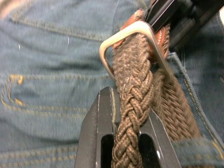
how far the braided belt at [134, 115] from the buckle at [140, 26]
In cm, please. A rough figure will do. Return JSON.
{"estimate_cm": 5}
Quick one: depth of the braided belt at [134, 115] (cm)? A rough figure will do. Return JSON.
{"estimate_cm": 6}
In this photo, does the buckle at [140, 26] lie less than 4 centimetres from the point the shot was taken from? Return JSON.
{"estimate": false}
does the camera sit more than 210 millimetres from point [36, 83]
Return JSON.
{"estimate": false}
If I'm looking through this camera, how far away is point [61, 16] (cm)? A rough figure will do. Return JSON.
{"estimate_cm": 22}
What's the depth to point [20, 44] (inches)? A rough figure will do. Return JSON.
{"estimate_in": 8}
